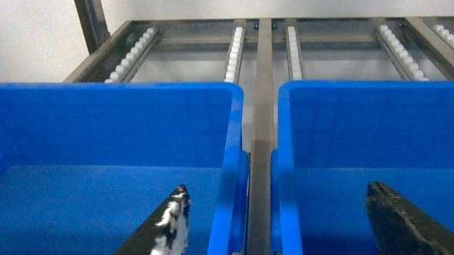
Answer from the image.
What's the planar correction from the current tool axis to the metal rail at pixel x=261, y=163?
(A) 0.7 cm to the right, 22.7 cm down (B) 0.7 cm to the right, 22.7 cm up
A
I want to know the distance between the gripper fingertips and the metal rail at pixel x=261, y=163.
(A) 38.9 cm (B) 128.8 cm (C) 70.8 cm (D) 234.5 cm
A
